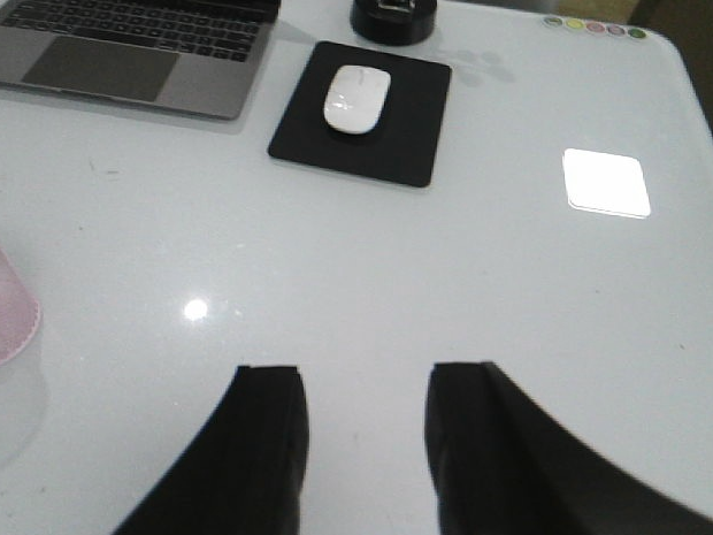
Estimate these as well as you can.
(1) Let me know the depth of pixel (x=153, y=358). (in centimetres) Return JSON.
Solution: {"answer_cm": 41.8}
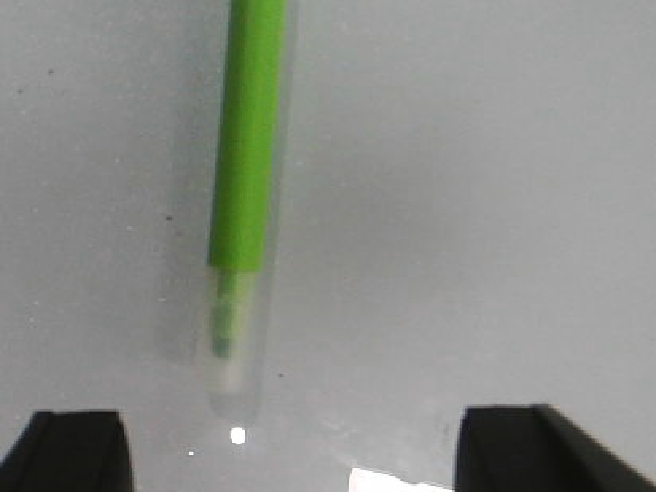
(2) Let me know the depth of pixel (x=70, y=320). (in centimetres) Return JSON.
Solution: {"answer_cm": 23.1}
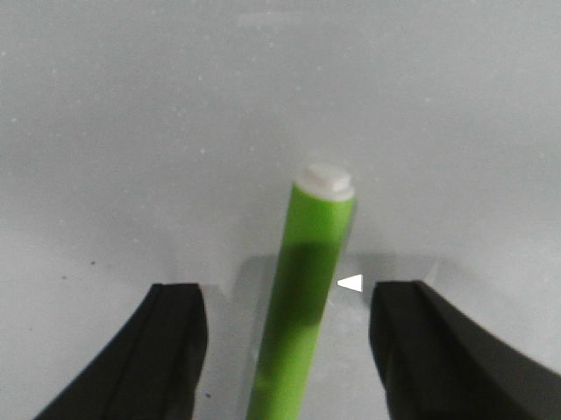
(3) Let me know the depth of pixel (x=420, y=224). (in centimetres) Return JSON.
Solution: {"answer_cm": 11.4}
